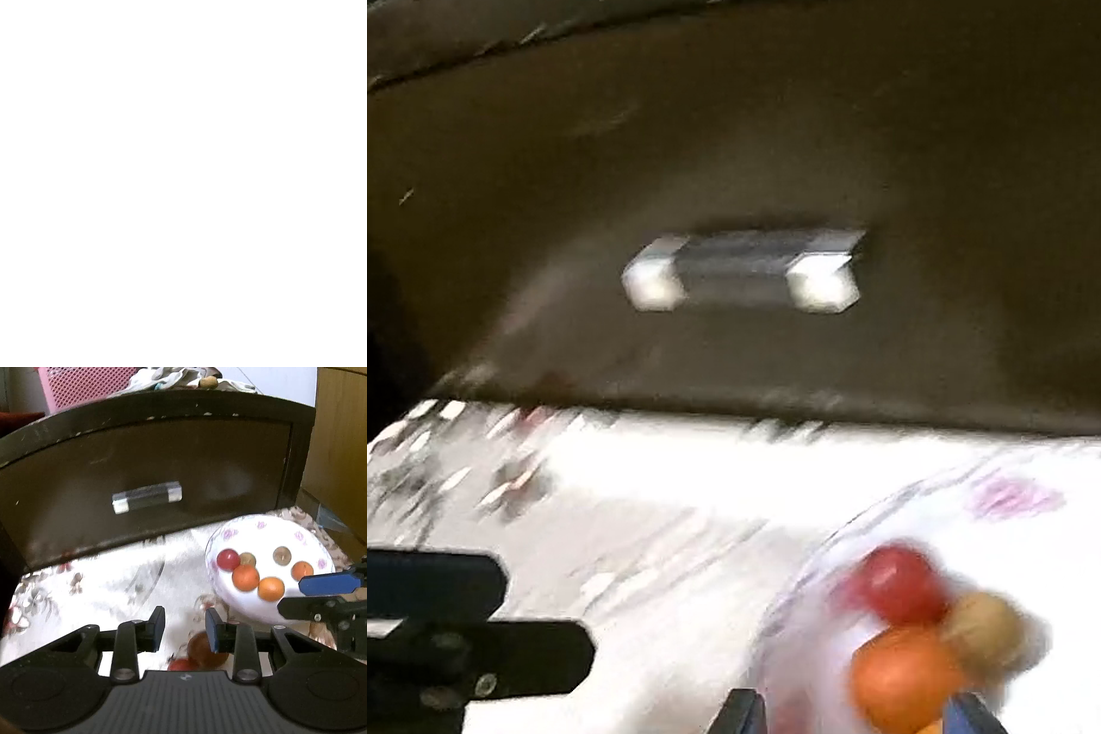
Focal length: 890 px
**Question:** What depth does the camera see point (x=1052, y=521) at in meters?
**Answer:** 0.274 m

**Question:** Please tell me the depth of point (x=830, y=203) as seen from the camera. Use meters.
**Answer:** 0.305 m

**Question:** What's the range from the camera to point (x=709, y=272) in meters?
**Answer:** 0.324 m

